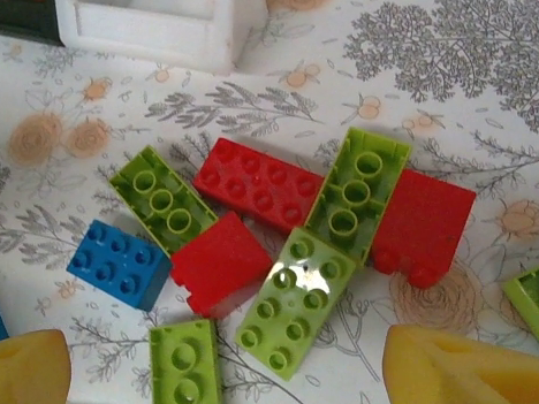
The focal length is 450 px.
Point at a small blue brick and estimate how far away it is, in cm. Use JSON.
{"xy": [127, 266], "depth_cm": 23.1}
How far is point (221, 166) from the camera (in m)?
0.240
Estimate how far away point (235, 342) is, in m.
0.221
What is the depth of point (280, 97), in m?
0.270
